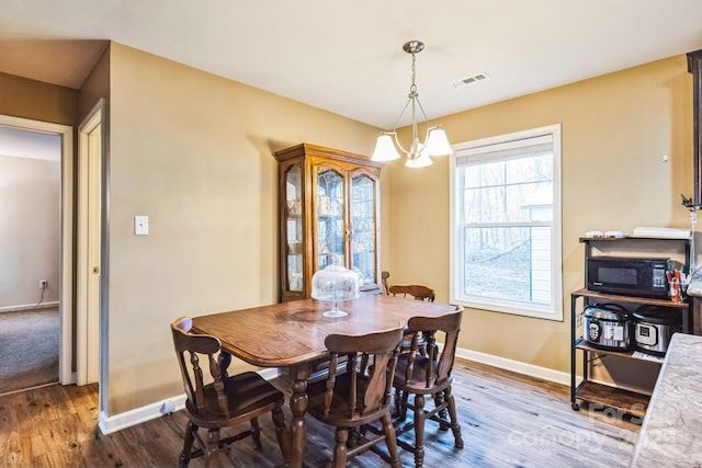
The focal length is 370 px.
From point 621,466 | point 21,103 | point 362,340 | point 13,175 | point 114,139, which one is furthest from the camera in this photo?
point 13,175

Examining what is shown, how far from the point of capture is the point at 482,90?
320 centimetres

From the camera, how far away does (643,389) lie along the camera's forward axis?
8.82 feet

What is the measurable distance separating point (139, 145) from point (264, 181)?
994mm

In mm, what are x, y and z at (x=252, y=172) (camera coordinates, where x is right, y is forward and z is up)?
(-830, 3121, 519)

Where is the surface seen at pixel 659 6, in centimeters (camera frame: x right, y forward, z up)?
(169, 202, 125)

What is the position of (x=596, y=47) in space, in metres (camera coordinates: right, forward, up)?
(1.64, 2.47, 1.25)

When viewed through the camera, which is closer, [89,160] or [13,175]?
[89,160]

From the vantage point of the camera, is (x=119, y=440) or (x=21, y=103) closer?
(x=119, y=440)

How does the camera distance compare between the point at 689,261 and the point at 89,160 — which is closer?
the point at 689,261

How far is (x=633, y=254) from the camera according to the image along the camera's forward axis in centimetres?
273

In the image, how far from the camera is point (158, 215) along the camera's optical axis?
2570mm

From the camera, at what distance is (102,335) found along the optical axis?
7.96ft

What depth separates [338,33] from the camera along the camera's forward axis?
2320mm

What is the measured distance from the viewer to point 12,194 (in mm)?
5914

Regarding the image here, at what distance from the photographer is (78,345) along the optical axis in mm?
3023

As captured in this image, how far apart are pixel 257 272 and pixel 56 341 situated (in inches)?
116

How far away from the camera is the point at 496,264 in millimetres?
3588

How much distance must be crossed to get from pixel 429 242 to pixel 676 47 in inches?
95.7

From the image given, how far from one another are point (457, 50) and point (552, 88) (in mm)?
1142

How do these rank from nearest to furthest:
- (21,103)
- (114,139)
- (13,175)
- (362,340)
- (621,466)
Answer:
(362,340) < (621,466) < (114,139) < (21,103) < (13,175)

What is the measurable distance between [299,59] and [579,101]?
7.41ft

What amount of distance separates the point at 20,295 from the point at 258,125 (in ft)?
18.4
